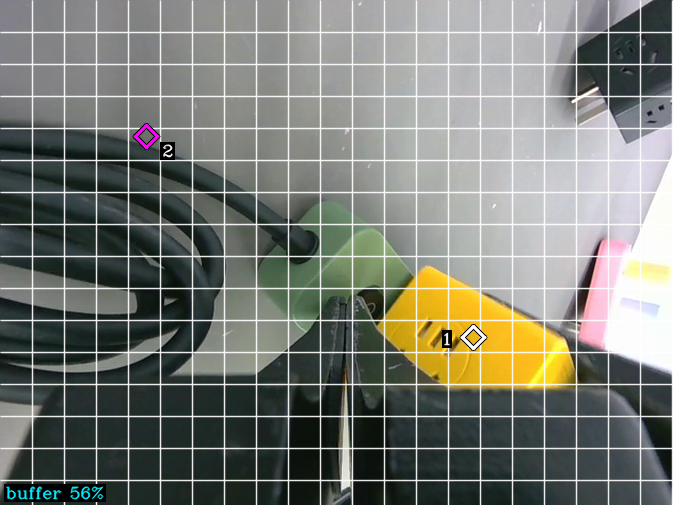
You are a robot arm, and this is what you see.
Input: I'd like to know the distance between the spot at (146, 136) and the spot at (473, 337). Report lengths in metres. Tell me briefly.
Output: The direct distance between the spot at (146, 136) and the spot at (473, 337) works out to 0.120m.
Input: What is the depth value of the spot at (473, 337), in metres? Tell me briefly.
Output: In camera coordinates, the spot at (473, 337) has a depth of 0.138m.
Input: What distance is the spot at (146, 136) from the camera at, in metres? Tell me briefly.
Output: The z-distance from the camera to the spot at (146, 136) is 0.116m.
